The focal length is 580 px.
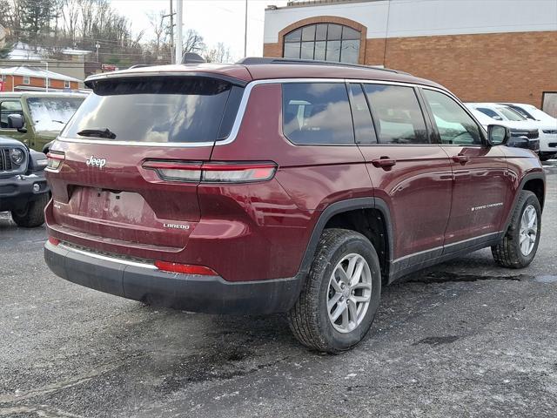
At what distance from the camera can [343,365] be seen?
3553 millimetres

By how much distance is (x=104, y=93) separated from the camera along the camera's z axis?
3.75 m

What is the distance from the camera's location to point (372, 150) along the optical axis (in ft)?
12.6

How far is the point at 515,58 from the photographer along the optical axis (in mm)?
29062

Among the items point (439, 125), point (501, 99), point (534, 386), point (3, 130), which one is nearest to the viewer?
point (534, 386)

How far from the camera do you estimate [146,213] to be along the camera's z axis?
327cm

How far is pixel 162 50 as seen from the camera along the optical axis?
6222 cm

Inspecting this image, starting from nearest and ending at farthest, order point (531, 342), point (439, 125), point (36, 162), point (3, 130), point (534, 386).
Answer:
point (534, 386), point (531, 342), point (439, 125), point (36, 162), point (3, 130)

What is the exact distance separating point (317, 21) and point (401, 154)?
3260cm

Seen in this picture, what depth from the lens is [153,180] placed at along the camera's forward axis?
10.3ft

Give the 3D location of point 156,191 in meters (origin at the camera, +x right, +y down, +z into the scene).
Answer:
(-0.66, -0.10, 3.15)

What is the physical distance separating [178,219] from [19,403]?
1.26 metres

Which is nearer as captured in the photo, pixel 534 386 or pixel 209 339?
pixel 534 386

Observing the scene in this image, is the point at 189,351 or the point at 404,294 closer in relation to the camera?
the point at 189,351

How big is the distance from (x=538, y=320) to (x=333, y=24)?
32.3 metres

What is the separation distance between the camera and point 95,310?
4.50m

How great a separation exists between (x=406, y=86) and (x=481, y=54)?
92.4 ft

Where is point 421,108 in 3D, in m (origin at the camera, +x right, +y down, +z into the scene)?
(1.12, -0.78, 4.52)

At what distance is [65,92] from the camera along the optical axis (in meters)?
11.0

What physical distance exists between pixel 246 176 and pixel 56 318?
2174mm

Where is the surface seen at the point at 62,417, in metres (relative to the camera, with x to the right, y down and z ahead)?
(-1.08, 1.04, 2.90)

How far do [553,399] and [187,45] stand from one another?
58701mm

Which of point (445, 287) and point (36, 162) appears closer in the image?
point (445, 287)
